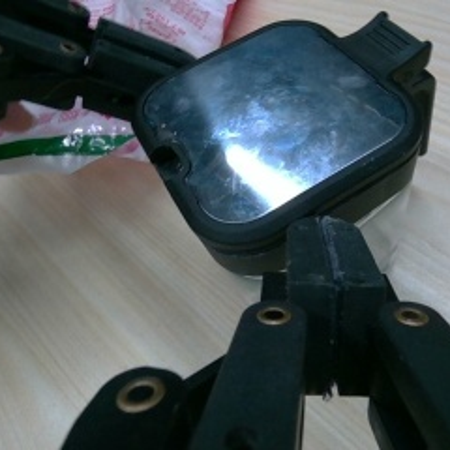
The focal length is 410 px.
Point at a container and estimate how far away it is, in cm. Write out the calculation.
Location: (282, 122)
Endpoints: (175, 200), (429, 55)
Span in pixels = √((429 - 175)² + (200 - 55)²) = 292 px
Real span ≈ 9.2 cm
Distance = focal length · real span / span in pixels = 410 · 9.2 / 292 = 12.9 cm
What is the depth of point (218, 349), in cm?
17.7
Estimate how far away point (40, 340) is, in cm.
19.2
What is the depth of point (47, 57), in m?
0.120
